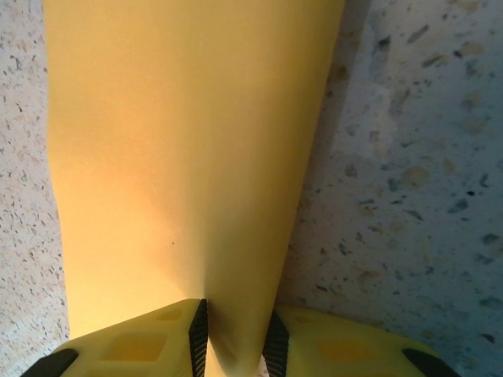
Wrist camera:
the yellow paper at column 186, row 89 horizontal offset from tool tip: 0.5 in left
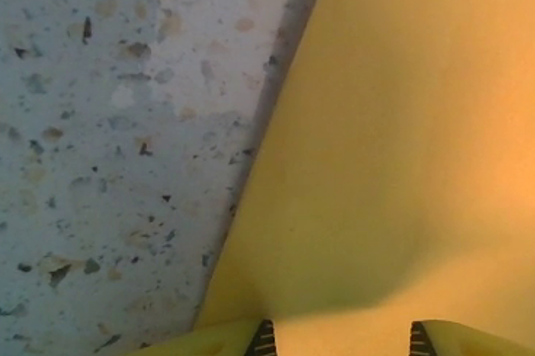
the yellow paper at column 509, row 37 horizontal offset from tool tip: 1.1 in right
